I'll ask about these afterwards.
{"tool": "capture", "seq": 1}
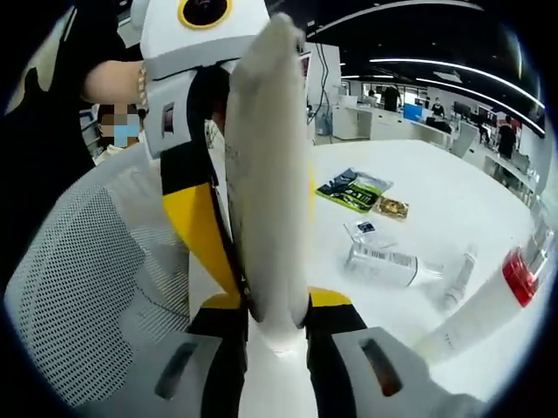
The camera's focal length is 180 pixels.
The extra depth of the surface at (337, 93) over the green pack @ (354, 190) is 10 ft.
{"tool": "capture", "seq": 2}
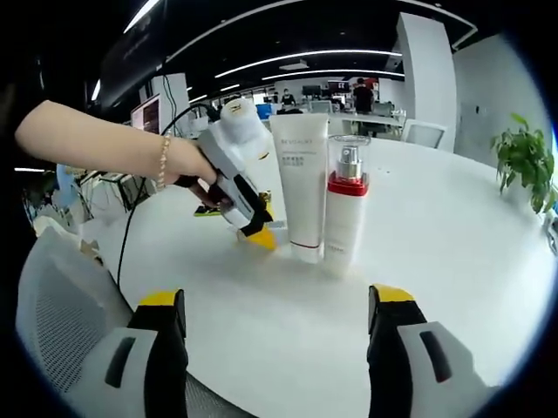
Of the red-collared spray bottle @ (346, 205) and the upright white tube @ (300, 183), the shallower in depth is the red-collared spray bottle.
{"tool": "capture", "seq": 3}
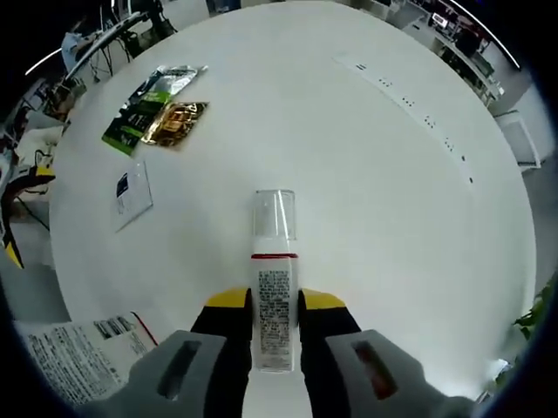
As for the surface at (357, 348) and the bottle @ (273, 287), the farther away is the bottle @ (273, 287).
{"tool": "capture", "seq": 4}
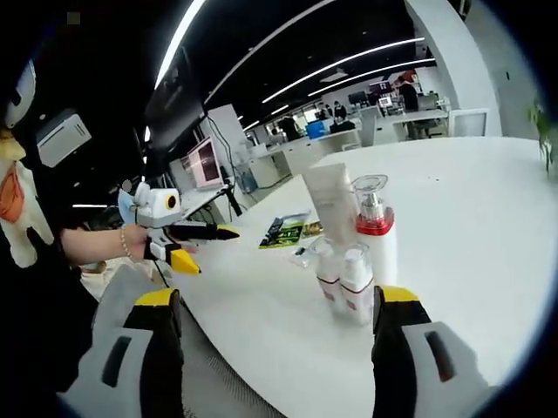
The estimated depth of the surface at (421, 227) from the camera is 1 ft.
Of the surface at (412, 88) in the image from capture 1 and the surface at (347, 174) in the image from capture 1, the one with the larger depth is the surface at (412, 88) in the image from capture 1.
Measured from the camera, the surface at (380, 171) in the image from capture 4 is 2 ft away.
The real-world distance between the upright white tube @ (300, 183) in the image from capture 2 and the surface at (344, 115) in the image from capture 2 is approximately 10 ft.
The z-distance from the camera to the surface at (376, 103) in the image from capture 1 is 12 ft.
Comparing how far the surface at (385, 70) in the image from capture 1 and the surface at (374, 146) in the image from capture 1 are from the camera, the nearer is the surface at (374, 146) in the image from capture 1.
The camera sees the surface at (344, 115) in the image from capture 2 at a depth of 8 ft.
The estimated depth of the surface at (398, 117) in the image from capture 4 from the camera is 7 ft.
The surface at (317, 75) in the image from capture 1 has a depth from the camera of 11 ft.
